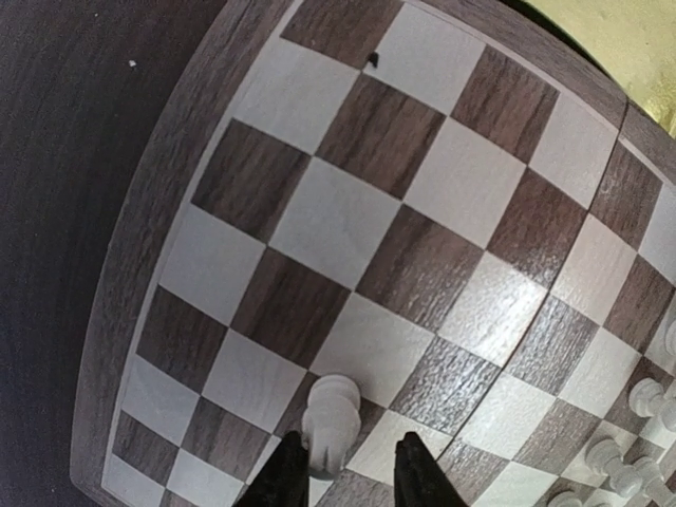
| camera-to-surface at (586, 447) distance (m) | 0.11 |
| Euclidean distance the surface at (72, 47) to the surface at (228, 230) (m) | 0.16 |
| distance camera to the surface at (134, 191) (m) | 0.11 |
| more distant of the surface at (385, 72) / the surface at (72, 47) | surface at (72, 47) |
